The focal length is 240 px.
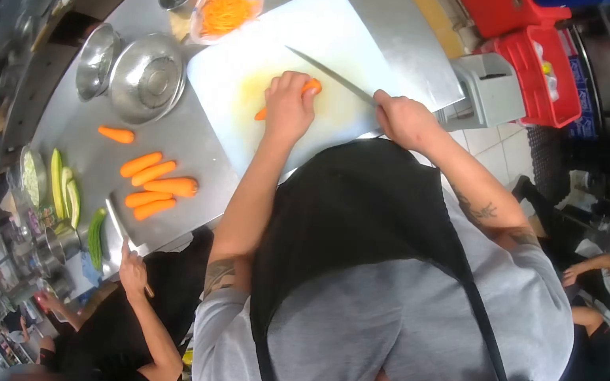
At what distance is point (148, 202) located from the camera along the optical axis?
551mm

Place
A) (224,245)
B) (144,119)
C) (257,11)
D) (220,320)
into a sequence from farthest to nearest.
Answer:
1. (144,119)
2. (257,11)
3. (224,245)
4. (220,320)

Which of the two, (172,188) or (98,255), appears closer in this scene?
(172,188)

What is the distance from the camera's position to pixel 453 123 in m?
1.02

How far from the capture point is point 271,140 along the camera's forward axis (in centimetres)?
40.7

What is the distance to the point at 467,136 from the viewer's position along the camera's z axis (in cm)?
122.8

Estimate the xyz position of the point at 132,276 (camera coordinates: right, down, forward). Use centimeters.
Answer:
(-47.8, 23.2, 51.6)

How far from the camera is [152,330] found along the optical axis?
47.1 cm

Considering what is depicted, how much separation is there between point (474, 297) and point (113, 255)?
93.9 cm

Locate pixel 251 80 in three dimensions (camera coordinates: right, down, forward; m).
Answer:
(-0.109, -0.222, 0.449)

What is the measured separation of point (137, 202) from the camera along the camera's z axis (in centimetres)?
55.0

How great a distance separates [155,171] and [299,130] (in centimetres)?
39.6

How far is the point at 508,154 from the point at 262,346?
179.3cm

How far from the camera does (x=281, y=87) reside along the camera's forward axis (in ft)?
1.32

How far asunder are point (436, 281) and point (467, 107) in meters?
1.46

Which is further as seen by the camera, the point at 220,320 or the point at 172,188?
the point at 172,188

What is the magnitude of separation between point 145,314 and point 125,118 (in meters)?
0.52

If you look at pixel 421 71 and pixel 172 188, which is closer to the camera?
pixel 421 71

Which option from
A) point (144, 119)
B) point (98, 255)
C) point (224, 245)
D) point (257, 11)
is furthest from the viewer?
point (98, 255)

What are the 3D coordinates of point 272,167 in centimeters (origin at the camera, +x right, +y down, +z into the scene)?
(-5.4, -3.9, 40.0)

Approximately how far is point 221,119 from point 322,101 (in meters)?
0.22

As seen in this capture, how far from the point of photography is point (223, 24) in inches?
16.00

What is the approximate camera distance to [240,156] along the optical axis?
510 millimetres
